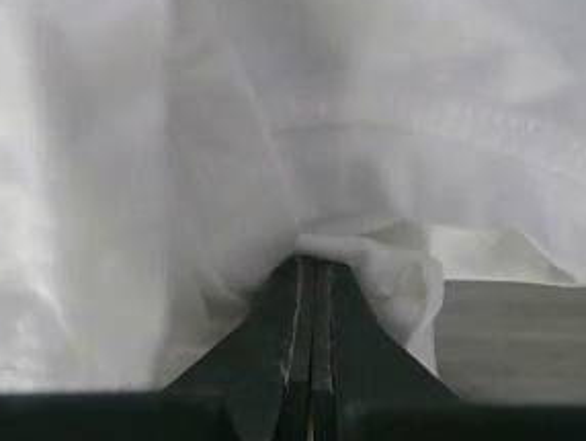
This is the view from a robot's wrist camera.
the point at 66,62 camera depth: 12.4 cm.
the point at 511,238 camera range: 14.3 cm.
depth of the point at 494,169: 13.5 cm.
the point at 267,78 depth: 13.2 cm.
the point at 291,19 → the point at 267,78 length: 1.1 cm.
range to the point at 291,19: 12.8 cm.
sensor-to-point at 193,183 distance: 13.5 cm.
